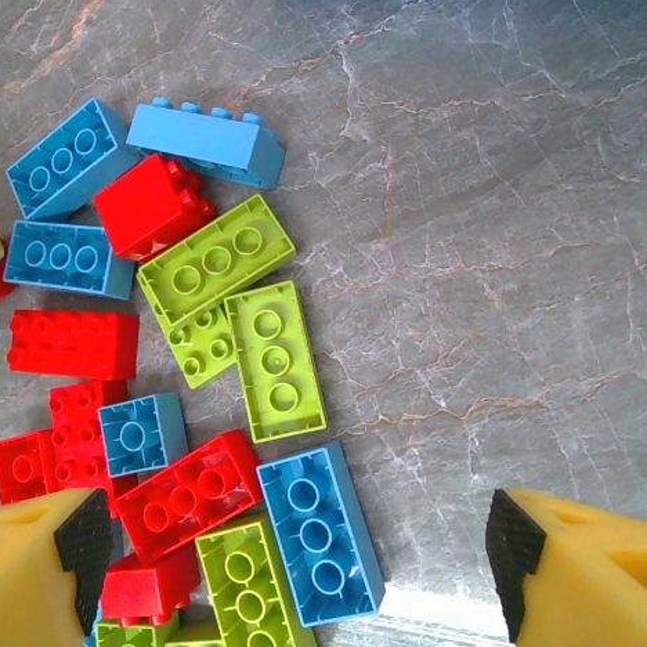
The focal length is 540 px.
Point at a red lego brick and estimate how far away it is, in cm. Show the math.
Location: (154, 208)
Endpoints: (108, 236), (199, 176)
Span in the image = sqrt((199 - 108)**2 + (236 - 176)**2) = 109 px
Real span ~ 4.9 cm
Distance from the camera = focal length * real span / span in the image = 540 * 4.9 / 109 = 24.3 cm
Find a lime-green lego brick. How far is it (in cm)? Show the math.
Location: (277, 364)
Endpoints: (259, 289), (291, 434)
Span in the image = sqrt((291 - 259)**2 + (434 - 289)**2) = 148 px
Real span ~ 6.4 cm
Distance from the camera = focal length * real span / span in the image = 540 * 6.4 / 148 = 23.4 cm
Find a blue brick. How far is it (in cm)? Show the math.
Location: (328, 556)
Endpoints: (299, 455), (347, 618)
Span in the image = sqrt((347 - 299)**2 + (618 - 455)**2) = 170 px
Real span ~ 6.3 cm
Distance from the camera = focal length * real span / span in the image = 540 * 6.3 / 170 = 20.0 cm
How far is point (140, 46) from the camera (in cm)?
28.4
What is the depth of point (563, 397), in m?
0.204
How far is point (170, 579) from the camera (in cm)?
22.8
